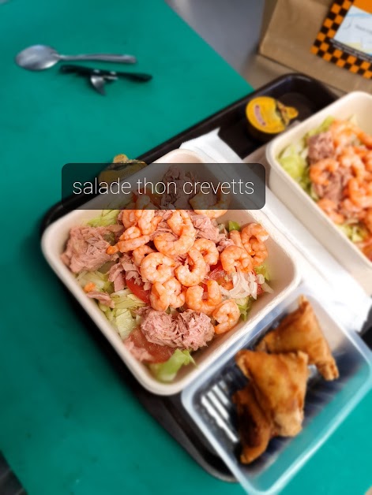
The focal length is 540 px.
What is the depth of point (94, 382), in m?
0.53
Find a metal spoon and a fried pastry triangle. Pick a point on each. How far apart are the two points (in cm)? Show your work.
Metal spoon: at (54, 57), depth ~ 68.1 cm
Fried pastry triangle: at (278, 386), depth ~ 49.6 cm
Offset in the image plane ~ 44.3 cm
Depth offset = 68.1 - 49.6 = 18.5 cm
Distance = sqrt(offset in the image plane**2 + depth offset**2) = sqrt(44.3**2 + 18.5**2) = 48.0 cm
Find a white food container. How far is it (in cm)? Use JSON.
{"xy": [219, 344], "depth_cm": 48.8}
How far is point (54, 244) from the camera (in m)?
0.49
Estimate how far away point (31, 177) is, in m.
0.61
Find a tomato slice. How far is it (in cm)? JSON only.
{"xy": [151, 347], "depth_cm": 49.1}
